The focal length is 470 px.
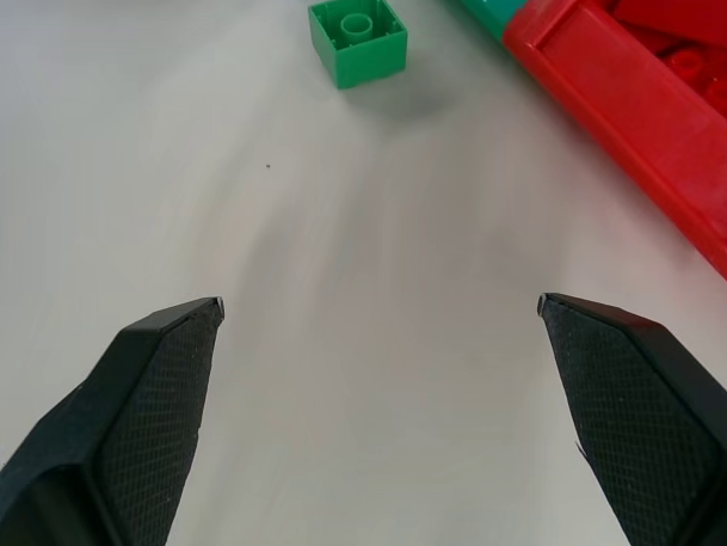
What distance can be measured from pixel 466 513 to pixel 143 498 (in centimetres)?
9.2

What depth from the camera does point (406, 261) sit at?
7.04 inches

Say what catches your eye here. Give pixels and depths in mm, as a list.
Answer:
- green block (356, 34): 192 mm

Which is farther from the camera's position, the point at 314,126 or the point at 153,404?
the point at 314,126

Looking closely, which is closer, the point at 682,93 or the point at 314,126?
the point at 682,93

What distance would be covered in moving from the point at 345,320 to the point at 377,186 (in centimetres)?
5.9

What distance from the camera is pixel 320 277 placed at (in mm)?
178

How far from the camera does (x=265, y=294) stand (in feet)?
0.577

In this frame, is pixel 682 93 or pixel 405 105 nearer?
pixel 682 93

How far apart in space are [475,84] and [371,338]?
12.5 centimetres

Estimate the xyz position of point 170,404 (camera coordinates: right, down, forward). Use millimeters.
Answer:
(-30, 21, 74)

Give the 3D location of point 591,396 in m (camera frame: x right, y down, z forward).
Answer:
(0.040, 0.022, 0.083)

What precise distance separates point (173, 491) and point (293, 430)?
0.074 meters

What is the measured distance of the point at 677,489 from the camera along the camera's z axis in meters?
0.062

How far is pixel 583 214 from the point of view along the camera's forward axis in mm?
182

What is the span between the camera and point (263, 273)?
0.590 ft

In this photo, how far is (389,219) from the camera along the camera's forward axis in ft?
0.612

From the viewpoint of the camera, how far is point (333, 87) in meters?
0.214
